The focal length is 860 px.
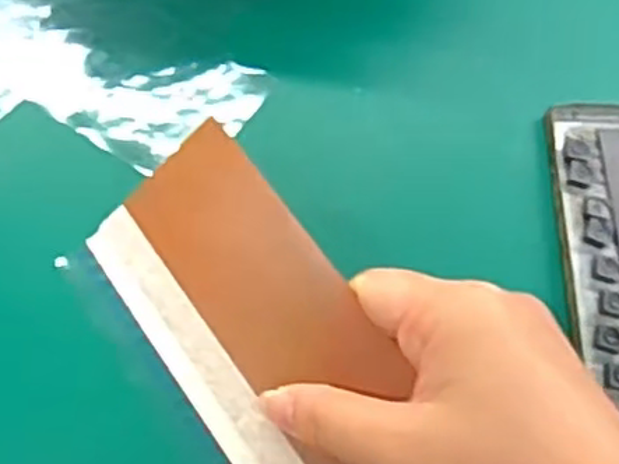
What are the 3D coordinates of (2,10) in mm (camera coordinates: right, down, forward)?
(-128, -93, 349)

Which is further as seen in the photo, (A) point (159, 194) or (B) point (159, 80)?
(B) point (159, 80)

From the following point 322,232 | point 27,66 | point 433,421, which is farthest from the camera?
point 27,66

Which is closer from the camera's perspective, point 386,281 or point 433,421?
point 433,421

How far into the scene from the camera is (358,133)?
1.086 feet

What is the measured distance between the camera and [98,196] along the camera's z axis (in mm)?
312

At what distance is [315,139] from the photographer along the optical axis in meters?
0.33

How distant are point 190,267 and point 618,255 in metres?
0.15

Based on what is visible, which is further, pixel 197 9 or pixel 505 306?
pixel 197 9

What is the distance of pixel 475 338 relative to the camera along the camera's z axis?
239 mm

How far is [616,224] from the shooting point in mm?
329

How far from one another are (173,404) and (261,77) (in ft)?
0.44

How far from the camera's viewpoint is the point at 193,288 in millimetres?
295

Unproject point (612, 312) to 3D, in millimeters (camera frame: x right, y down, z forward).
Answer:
(104, 28, 313)

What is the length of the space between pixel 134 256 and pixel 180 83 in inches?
3.12

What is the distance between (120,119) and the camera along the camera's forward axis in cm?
33.0

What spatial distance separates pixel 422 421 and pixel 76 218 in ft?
0.48

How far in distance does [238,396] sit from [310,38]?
151 mm

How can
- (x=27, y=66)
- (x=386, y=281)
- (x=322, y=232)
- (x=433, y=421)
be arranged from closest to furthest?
(x=433, y=421) → (x=386, y=281) → (x=322, y=232) → (x=27, y=66)

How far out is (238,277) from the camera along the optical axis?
0.29 m

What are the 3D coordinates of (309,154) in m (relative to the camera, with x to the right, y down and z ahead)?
(0.000, -0.029, 0.322)

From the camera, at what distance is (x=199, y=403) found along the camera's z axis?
0.933 feet

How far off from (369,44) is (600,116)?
9.3 cm
